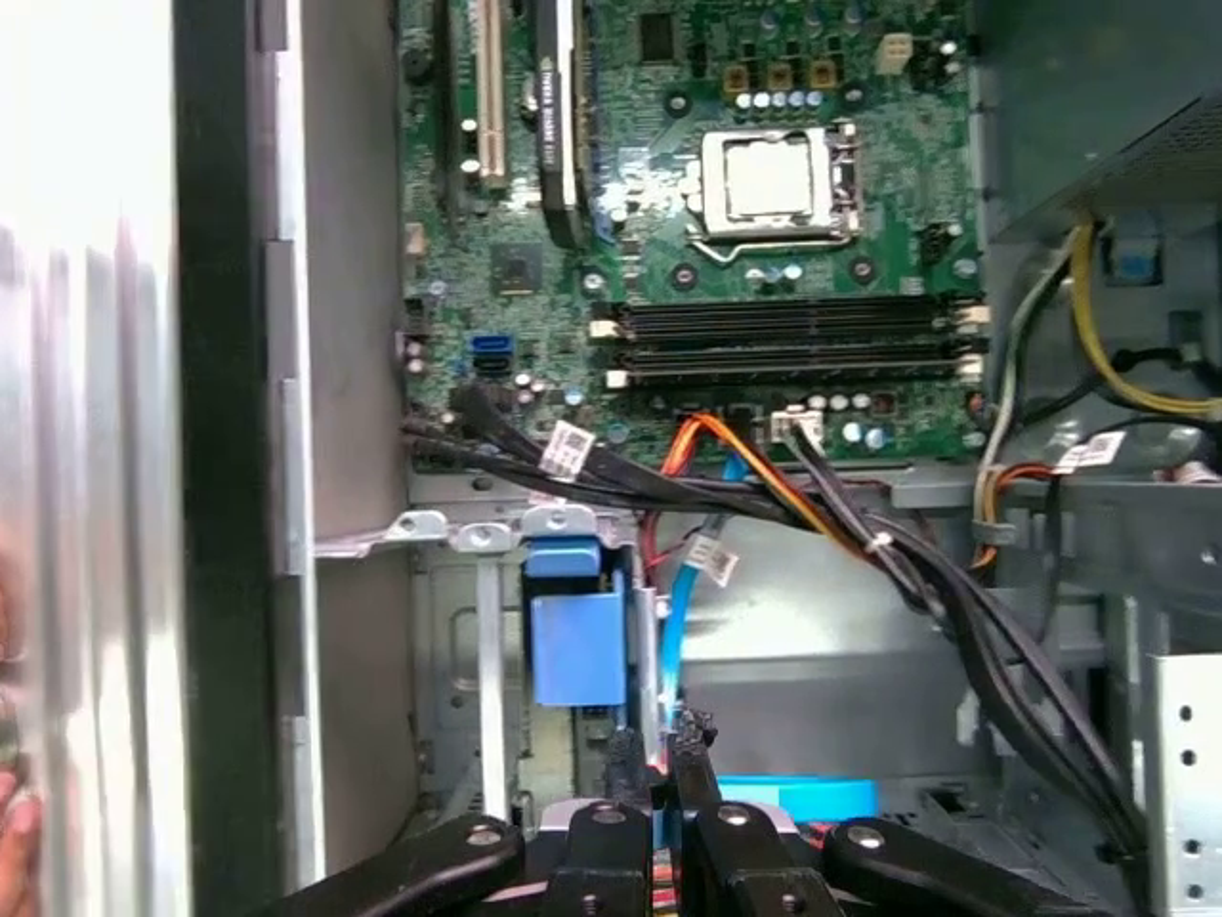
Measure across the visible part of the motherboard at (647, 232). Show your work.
Physical size ≈ 24.5 cm
Edge pixels: (403, 232), (976, 232)
Apparent size = 976 − 403 = 573 px
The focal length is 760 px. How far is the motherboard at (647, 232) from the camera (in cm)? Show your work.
Depth = focal length × physical size / apparent size = 760 × 24.5 / 573 = 32.5 cm
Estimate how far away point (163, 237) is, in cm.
34.5
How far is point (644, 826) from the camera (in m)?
0.110
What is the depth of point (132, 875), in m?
0.340
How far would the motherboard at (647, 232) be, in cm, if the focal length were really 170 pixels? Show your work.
Depth = focal length × physical size / apparent size = 170 × 24.5 / 573 = 7.3 cm
